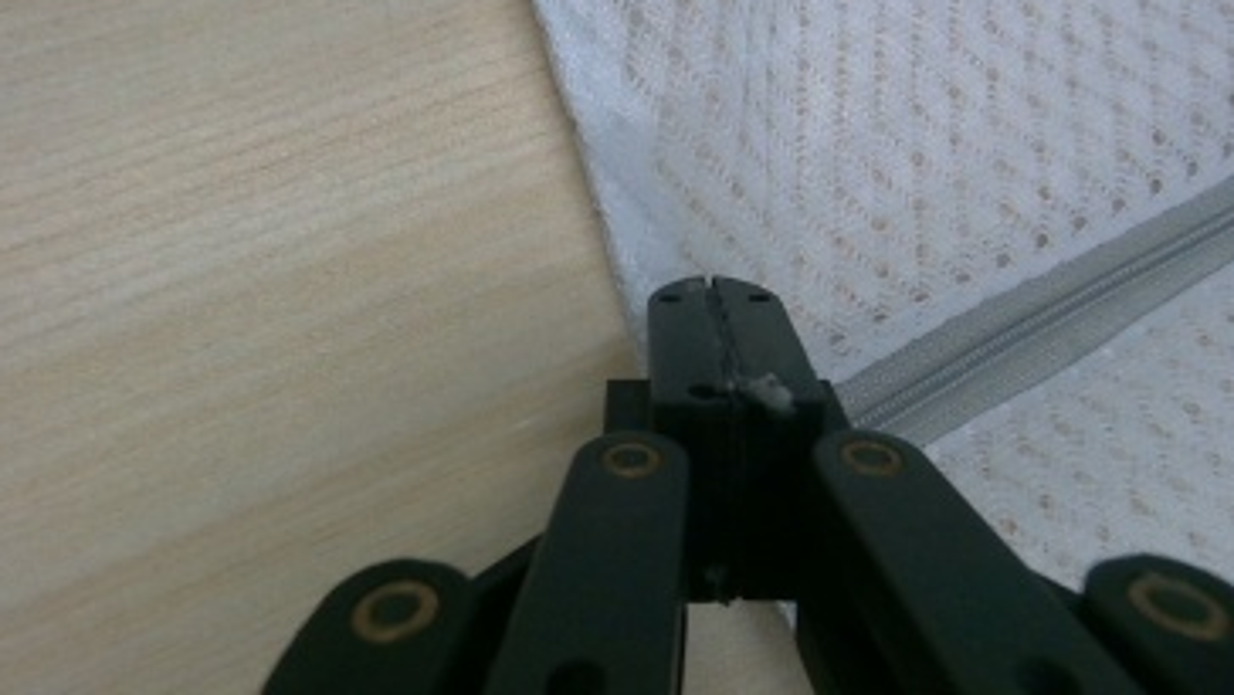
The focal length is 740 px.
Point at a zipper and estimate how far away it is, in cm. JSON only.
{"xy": [1120, 262], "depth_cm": 13.3}
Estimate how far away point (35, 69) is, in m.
0.098
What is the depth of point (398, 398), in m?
0.105
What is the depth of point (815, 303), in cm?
11.8
